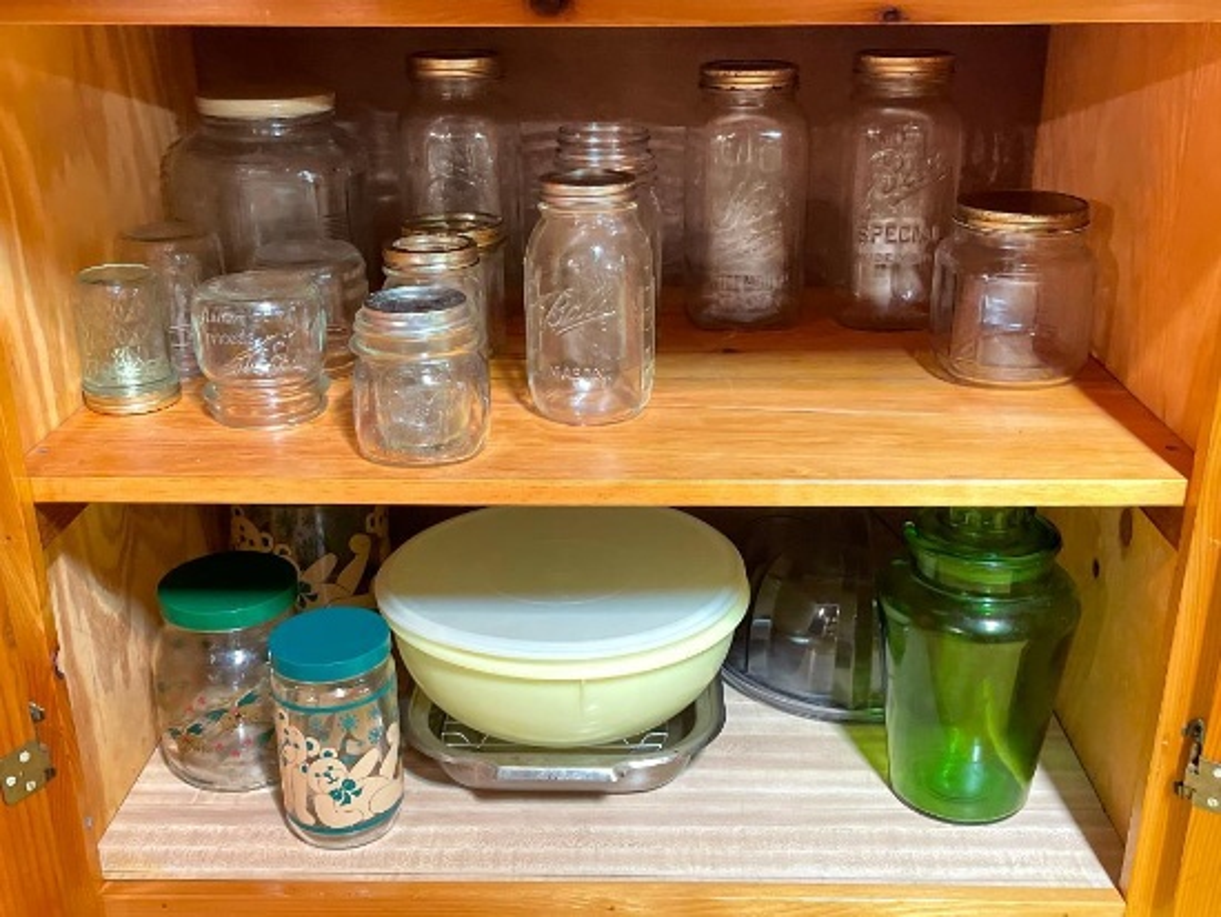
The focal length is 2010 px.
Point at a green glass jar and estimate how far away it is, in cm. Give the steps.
Pixel: (973, 658)
Edges: (955, 820), (989, 509)
Apparent span = sqrt((989 - 955)^2 + (820 - 509)^2) = 313 px
Physical span: about 25.0 cm
Depth = focal length * physical span / apparent span = 2010 * 25.0 / 313 = 160.5 cm
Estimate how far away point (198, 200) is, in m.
1.67
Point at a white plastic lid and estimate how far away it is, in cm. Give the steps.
Pixel: (562, 582)
Edges: (376, 587), (744, 578)
Apparent span = sqrt((744 - 376)^2 + (587 - 578)^2) = 368 px
Physical span: about 30.3 cm
Depth = focal length * physical span / apparent span = 2010 * 30.3 / 368 = 165.5 cm
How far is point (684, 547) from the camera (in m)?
1.70
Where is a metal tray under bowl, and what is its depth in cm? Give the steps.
Pixel: (567, 762)
Edges: (422, 753), (720, 731)
Apparent span = sqrt((720 - 422)^2 + (753 - 731)^2) = 299 px
Physical span: about 24.0 cm
Depth = focal length * physical span / apparent span = 2010 * 24.0 / 299 = 161.3 cm
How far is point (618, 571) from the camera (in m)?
1.67
